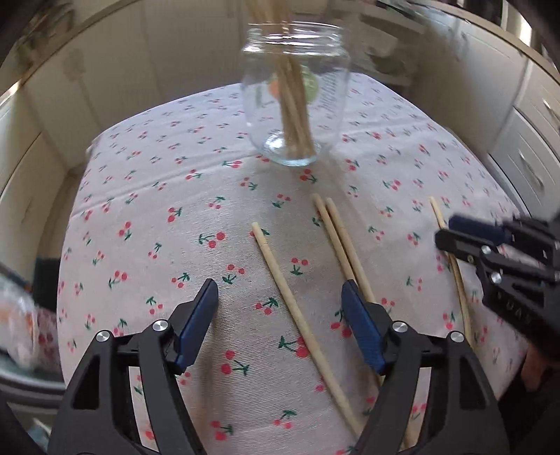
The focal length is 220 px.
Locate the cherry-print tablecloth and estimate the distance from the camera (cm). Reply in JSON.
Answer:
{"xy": [147, 217], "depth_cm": 15.3}

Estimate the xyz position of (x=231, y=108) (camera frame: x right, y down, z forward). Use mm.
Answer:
(-61, -156, 246)

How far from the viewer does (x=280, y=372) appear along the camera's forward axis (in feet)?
0.319

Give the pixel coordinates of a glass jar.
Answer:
(296, 102)

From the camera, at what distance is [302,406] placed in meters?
0.086

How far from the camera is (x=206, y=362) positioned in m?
0.099

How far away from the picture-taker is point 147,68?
58.0cm

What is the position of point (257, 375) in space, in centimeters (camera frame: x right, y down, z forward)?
(-1.1, 8.0, 9.6)

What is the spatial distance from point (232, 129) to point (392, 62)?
0.779m

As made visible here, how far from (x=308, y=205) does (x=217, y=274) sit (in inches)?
3.23

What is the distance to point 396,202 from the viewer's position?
162 mm

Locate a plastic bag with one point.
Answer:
(21, 326)

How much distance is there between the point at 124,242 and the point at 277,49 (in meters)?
0.176

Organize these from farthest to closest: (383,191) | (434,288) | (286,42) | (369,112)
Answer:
(369,112) → (383,191) → (434,288) → (286,42)

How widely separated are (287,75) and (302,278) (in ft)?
0.429

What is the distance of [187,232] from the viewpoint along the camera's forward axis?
5.76 inches

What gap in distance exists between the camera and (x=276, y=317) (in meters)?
0.115

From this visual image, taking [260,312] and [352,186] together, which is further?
[352,186]

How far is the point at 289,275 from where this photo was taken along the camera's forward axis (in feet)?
0.424

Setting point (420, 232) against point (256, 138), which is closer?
point (420, 232)
